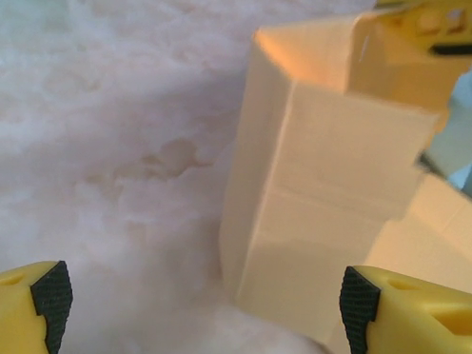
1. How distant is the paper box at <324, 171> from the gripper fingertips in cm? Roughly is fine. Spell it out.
Five centimetres.
